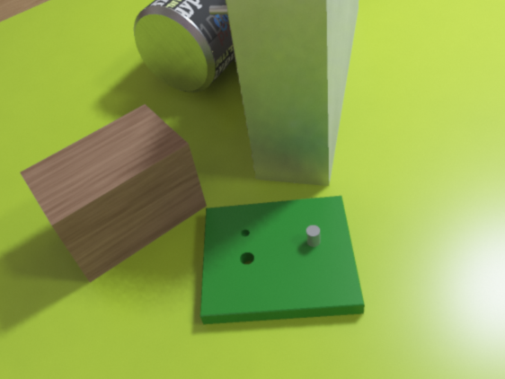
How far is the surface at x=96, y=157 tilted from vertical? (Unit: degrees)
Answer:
90
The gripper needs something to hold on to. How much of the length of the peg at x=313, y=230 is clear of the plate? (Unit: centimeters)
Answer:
1
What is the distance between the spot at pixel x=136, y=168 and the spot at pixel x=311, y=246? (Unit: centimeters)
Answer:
10
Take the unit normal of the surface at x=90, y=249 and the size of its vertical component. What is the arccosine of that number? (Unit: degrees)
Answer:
90
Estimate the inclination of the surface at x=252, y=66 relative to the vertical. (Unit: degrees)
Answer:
0
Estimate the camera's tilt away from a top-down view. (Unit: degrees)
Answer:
42
